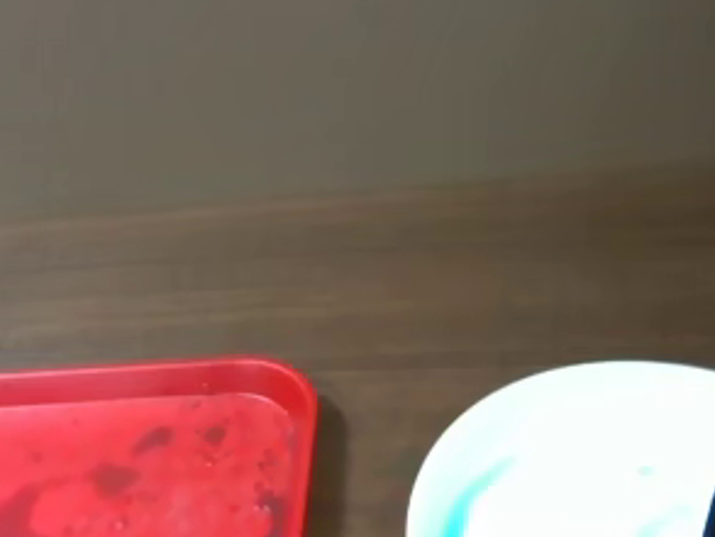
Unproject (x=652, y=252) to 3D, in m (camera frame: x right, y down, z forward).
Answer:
(0.184, -0.010, 0.501)

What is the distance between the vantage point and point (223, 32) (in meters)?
0.571

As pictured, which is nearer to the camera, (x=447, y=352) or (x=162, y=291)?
(x=447, y=352)

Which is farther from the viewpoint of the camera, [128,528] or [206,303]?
[206,303]

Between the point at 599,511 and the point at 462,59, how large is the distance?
1.160 ft

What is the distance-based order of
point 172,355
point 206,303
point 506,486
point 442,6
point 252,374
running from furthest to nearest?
1. point 442,6
2. point 206,303
3. point 172,355
4. point 252,374
5. point 506,486

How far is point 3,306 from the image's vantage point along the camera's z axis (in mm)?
537

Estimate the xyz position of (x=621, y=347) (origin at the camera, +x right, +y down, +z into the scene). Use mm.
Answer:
(137, 41, 421)

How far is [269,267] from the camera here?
54.2cm

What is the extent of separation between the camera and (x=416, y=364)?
1.401 ft

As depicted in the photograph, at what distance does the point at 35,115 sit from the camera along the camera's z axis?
61.1 centimetres

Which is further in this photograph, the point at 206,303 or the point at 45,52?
the point at 45,52

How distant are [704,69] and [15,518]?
52.1cm

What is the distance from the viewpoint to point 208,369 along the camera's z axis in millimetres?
418

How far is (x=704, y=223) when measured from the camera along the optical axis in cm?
52.5

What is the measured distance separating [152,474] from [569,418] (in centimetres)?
19.0

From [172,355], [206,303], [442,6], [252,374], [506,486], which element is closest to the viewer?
[506,486]

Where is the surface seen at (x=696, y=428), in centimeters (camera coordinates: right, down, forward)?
(13.9, 6.5, 33.5)

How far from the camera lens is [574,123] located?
1.946 ft

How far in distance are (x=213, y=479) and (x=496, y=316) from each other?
18.6 cm

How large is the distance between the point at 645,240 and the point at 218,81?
1.062ft

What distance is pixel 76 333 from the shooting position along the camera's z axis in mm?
494

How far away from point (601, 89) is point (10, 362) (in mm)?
444
